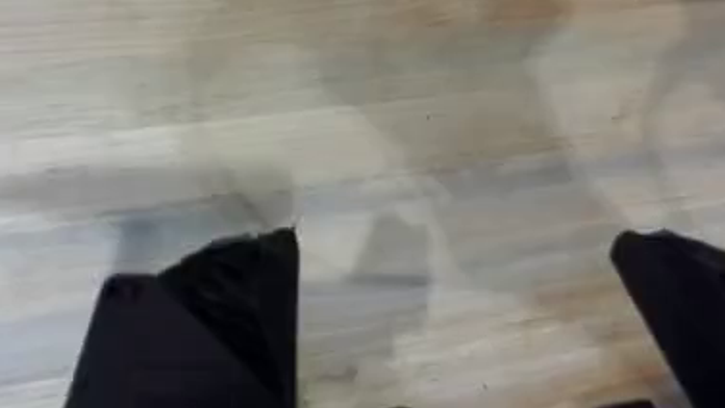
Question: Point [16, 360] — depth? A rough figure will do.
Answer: 0.39 m

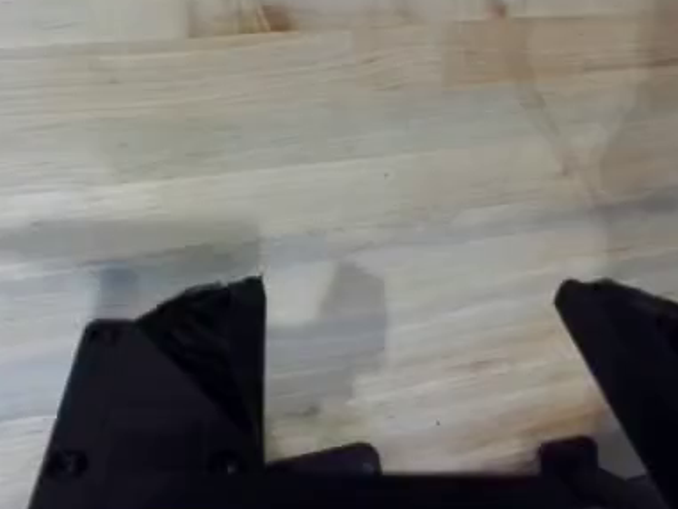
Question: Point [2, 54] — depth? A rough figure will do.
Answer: 0.38 m

